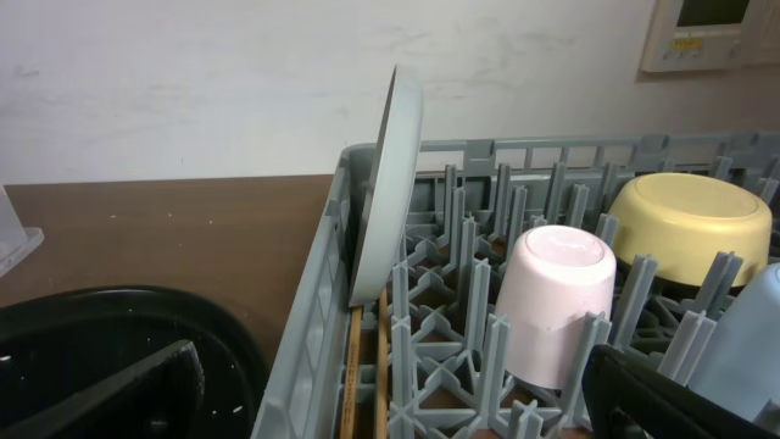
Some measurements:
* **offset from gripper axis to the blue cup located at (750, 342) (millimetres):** right 187 and down 71
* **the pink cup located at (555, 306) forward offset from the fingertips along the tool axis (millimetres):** 110
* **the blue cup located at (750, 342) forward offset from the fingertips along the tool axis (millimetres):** 87
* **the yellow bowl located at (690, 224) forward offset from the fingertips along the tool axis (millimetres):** 186
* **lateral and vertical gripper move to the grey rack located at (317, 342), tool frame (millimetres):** left 40 and down 88
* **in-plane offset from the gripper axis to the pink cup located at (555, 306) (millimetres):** right 94 and down 66
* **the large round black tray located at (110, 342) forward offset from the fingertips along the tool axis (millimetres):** 183
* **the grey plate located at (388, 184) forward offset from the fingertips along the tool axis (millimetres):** 141
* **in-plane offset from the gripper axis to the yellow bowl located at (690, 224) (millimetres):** right 219 and down 51
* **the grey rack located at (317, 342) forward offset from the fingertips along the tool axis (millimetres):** 105
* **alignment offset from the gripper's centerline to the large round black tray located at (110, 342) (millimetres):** left 234 and down 161
